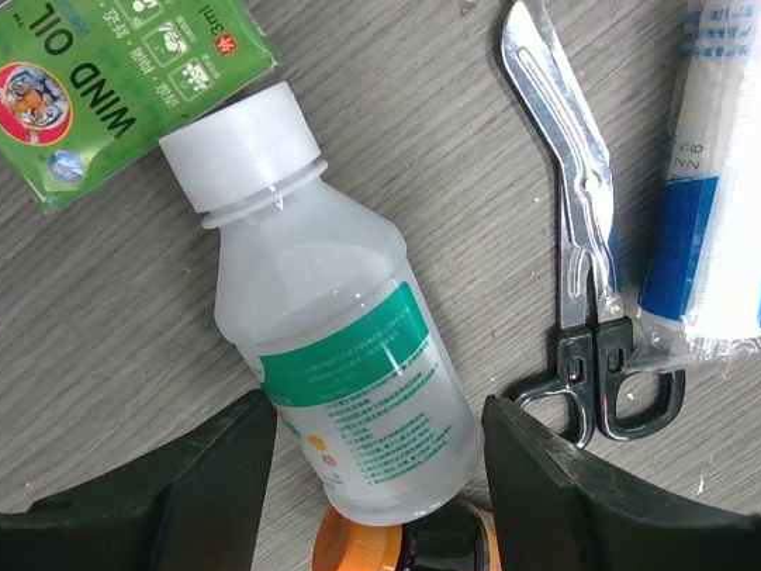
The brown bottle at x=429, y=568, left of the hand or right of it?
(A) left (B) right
B
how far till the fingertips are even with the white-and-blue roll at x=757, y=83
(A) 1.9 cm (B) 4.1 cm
B
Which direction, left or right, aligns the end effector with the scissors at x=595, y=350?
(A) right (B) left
A
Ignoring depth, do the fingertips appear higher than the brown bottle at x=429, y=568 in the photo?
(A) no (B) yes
B
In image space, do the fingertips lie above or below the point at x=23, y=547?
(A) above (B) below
A
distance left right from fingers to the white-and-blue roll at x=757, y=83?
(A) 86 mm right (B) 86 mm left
A
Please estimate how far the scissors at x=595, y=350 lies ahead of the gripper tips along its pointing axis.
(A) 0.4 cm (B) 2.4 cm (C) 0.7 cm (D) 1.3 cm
B
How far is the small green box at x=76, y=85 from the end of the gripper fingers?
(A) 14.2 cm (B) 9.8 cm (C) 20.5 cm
B
